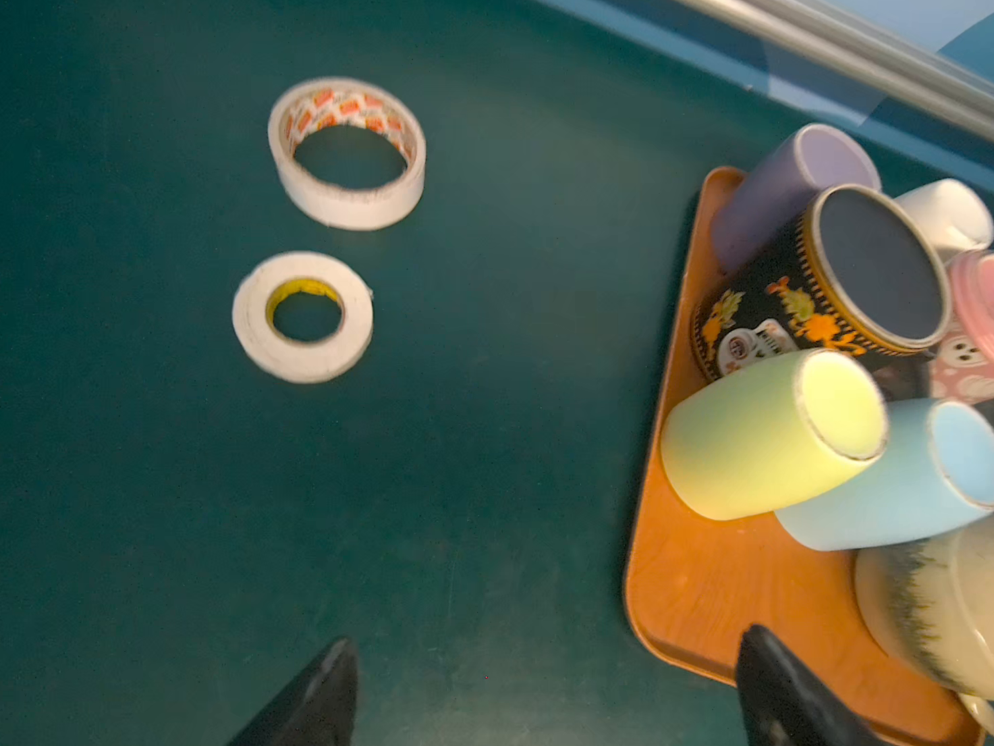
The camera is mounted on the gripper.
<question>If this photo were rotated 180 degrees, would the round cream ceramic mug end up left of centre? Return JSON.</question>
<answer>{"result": "yes"}</answer>
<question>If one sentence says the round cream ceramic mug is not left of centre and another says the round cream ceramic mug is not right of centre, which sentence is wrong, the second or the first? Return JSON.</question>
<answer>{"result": "the second"}</answer>
